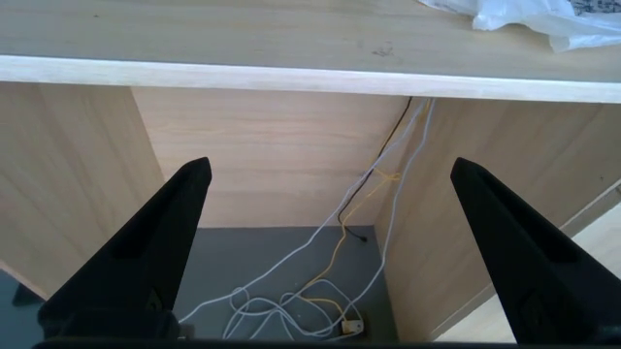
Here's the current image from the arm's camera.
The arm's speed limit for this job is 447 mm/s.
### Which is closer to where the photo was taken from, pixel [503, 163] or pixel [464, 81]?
Pixel [464, 81]

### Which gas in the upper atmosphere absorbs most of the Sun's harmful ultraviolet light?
Ozone

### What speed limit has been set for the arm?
The arm's speed limit is set to 447 mm/s.

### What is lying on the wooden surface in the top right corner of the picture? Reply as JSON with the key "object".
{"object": "crumpled white plastic"}

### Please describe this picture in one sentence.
A view past two black gripper fingers shows a light wooden desk or shelf with white, yellow and black cables hanging down beneath it to a dark grey floor, and some white plastic on top.

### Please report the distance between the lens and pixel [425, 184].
832 millimetres

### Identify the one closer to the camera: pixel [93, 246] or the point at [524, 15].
The point at [524, 15]

